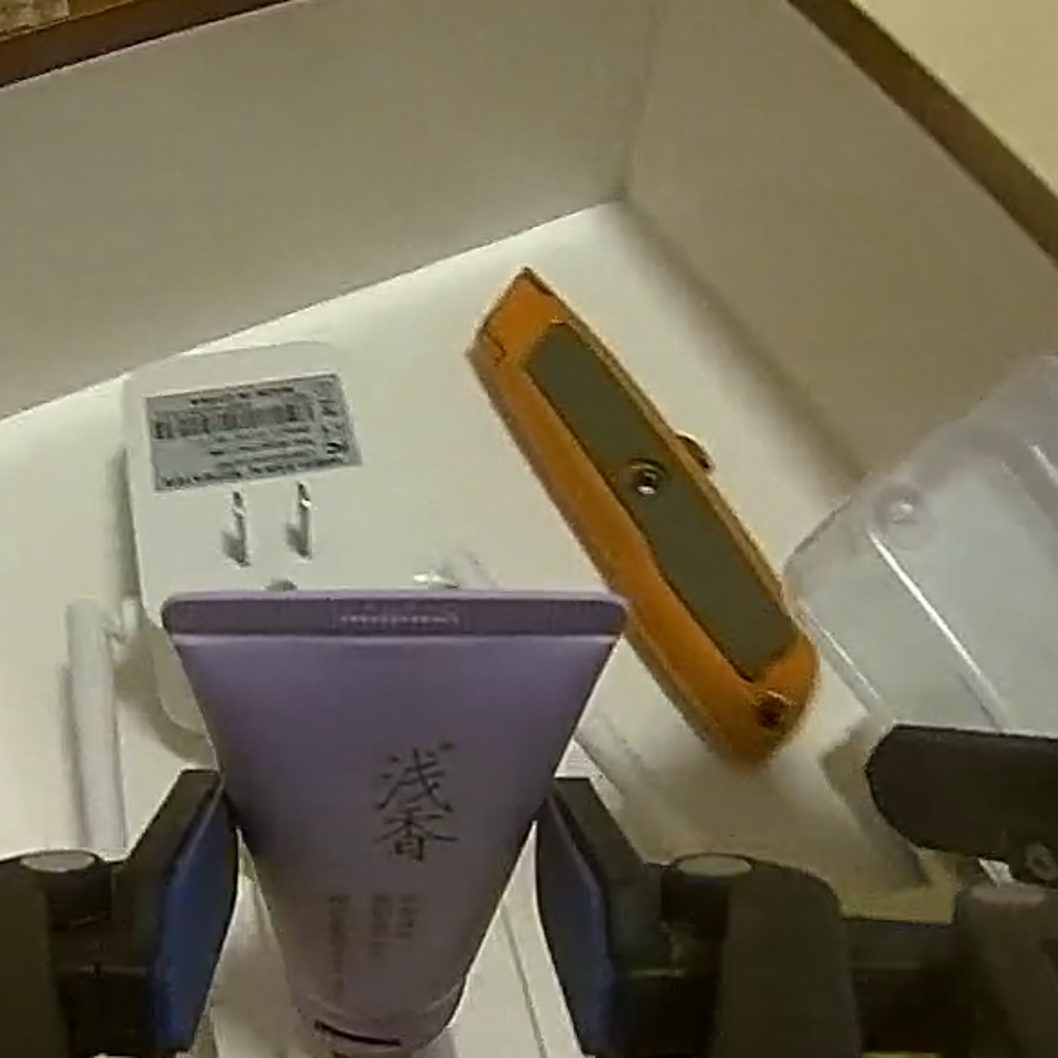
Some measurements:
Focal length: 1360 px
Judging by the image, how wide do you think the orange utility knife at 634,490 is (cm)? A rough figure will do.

I'd put it at 3 centimeters.

